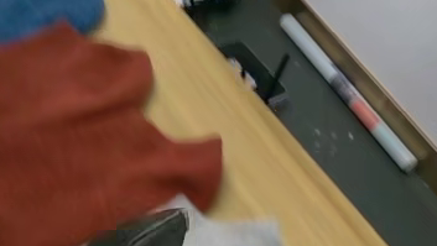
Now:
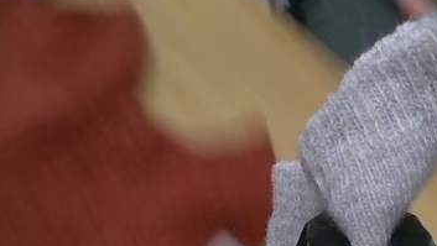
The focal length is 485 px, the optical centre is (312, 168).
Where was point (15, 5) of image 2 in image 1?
[70, 40]
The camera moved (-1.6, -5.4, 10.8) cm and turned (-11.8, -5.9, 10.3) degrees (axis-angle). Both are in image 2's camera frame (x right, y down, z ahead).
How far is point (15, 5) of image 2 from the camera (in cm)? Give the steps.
Match in image 1: (70, 40)
Lens distortion: small
Without the rotation = (70, 40) rotated by (11.8, 5.9, -10.3) degrees = (87, -21)
Shift in x = 87 - 15 = 72 px
Pixels from centre = 87 - 312 = -225 px
Depth = (focal length * move right - pixels from centre * move ahead) / shift = (485 * (-1.6) - (-225) * 10.8) / 72 = (-776 - (-2430)) / 72 = 1654 / 72 = 23.0 cm
